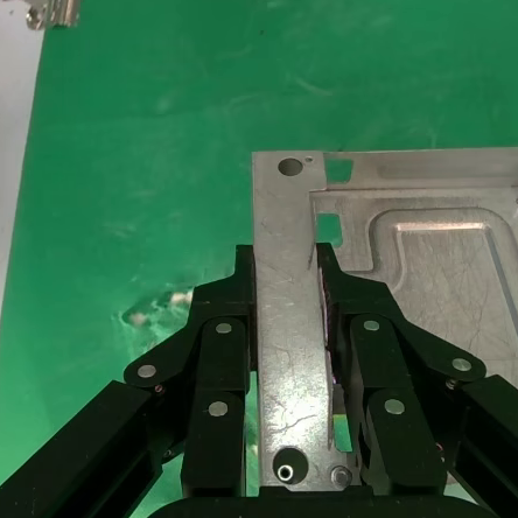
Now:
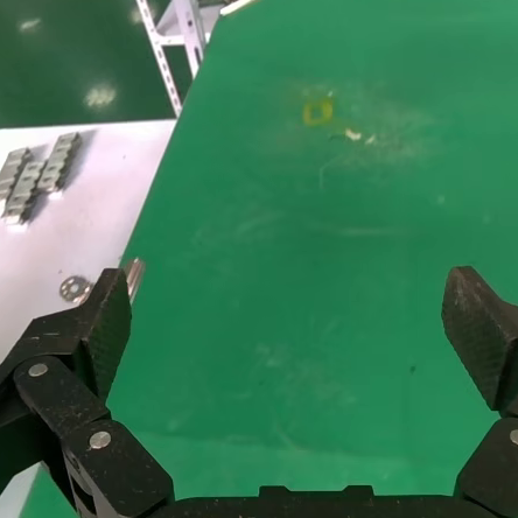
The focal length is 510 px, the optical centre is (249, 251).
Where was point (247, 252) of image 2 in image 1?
out of view
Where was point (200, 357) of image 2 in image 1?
[182, 26]
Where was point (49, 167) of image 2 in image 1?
out of view
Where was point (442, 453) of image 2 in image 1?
[516, 59]
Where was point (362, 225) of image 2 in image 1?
out of view
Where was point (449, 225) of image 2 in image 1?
out of view
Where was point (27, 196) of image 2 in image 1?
out of view
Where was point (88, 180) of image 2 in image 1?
out of view
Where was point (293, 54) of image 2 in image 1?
out of view
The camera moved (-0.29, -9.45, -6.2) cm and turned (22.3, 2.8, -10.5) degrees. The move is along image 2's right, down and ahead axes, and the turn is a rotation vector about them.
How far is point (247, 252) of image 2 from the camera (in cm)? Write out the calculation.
Match in image 1: out of view, so can't triangulate
Depth ≈ 44.4 cm
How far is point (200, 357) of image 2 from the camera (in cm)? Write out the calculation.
Match in image 1: (182, 26)
Lens distortion: small
Without the rotation = (182, 26) rotated by (-22.3, -2.8, 10.5) degrees = (185, 226)
Parallax in y = 226 - 357 = -131 px
Pixels from centre = 226 - 251 = -25 px
Depth = (focal length · move down - pixels from centre · move ahead) / parallax = (510 · (-9.45) - (-25) · (-6.2)) / (-131) = (-4819.5 - 155) / (-131) = -4974.5 / (-131) = 38.0 cm
